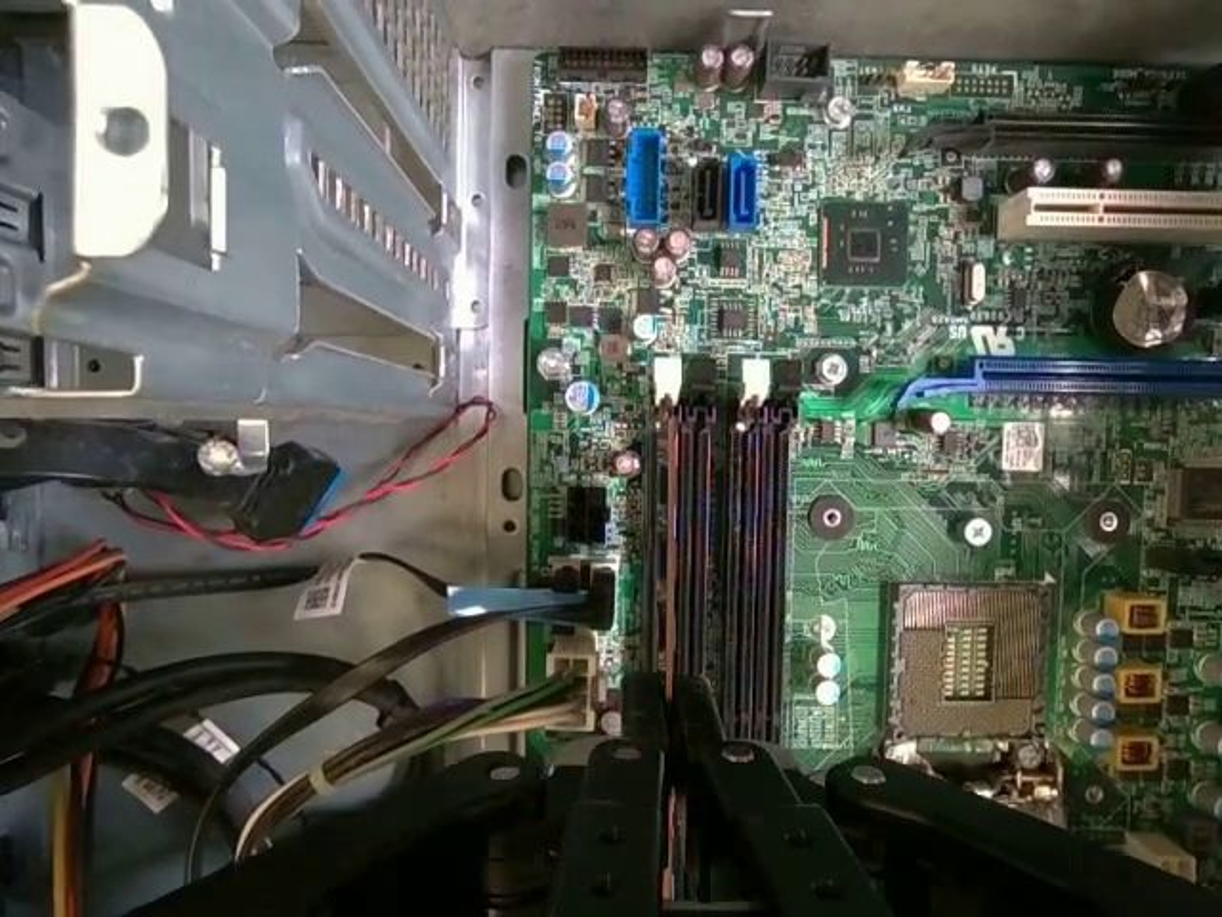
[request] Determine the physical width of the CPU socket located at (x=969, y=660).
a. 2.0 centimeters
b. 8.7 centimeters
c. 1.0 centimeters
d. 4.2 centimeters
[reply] d. 4.2 centimeters
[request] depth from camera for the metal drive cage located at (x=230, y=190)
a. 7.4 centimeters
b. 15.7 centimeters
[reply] a. 7.4 centimeters
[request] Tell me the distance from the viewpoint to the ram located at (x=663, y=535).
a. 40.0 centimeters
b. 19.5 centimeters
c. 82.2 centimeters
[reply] b. 19.5 centimeters
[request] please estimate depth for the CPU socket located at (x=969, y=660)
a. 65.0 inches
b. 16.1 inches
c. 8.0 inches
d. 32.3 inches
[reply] c. 8.0 inches
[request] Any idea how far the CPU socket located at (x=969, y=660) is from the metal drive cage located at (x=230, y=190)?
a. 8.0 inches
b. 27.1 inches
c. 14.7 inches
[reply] a. 8.0 inches
